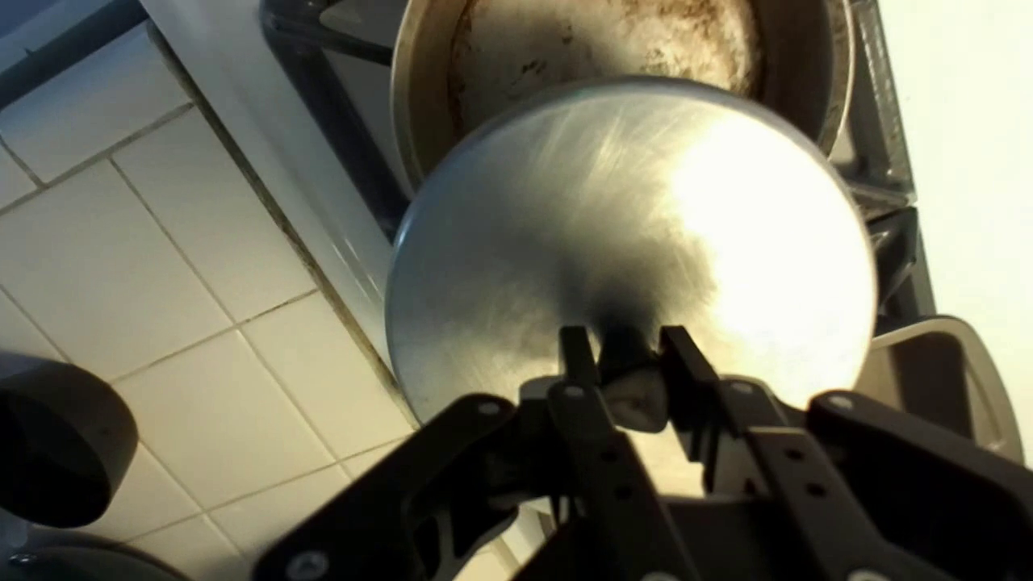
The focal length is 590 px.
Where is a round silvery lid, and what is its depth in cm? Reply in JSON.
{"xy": [640, 208], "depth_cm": 17.3}
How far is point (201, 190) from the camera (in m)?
0.316
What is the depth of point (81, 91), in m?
0.295
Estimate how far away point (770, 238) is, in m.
0.174
